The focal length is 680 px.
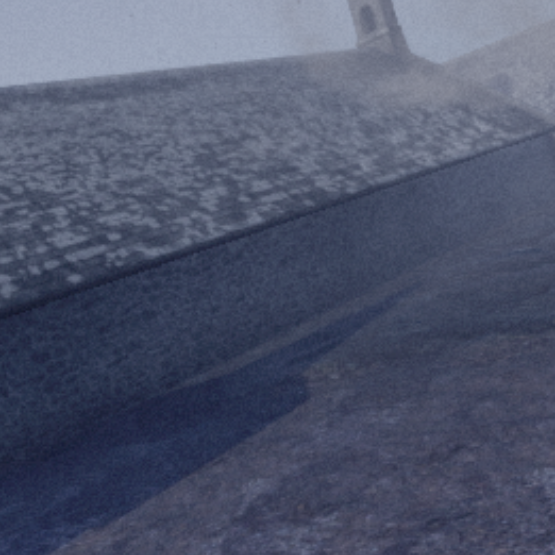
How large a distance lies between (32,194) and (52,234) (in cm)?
181

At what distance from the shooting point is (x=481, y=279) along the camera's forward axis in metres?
18.1

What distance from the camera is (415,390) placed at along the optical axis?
35.8 ft

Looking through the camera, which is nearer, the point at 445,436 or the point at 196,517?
the point at 196,517

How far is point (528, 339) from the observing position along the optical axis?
12.1 meters

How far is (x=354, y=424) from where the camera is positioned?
10.1 metres

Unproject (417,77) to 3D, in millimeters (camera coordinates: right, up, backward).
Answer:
(6141, 9168, -32572)

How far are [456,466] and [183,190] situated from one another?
11876mm

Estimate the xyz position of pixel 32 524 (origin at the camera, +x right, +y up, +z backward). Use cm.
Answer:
(-347, -348, -919)

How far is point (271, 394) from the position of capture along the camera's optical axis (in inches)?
498

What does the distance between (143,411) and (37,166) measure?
7.36 metres

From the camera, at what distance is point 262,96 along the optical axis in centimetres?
2548

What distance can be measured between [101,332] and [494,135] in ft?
67.0

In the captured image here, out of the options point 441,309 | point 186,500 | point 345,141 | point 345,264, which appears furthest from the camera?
point 345,141

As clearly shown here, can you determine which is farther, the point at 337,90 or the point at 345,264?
the point at 337,90

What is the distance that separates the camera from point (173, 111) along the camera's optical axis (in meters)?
22.3

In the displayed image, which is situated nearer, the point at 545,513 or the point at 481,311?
the point at 545,513

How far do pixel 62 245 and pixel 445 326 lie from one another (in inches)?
321

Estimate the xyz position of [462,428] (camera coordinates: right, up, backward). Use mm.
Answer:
(2226, -1883, -9009)

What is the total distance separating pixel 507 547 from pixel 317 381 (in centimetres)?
661

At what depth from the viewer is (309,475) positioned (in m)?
8.67

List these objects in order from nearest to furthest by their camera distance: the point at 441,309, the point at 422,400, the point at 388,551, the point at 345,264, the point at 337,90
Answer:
the point at 388,551 < the point at 422,400 < the point at 441,309 < the point at 345,264 < the point at 337,90

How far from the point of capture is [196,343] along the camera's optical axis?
1586 centimetres
